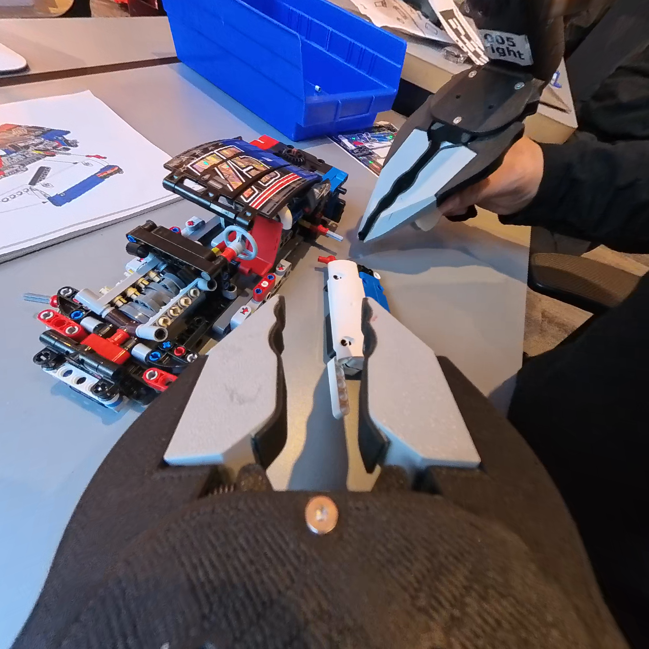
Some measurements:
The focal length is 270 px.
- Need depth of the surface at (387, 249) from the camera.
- 278 millimeters.
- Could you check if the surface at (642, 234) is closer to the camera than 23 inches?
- Yes.
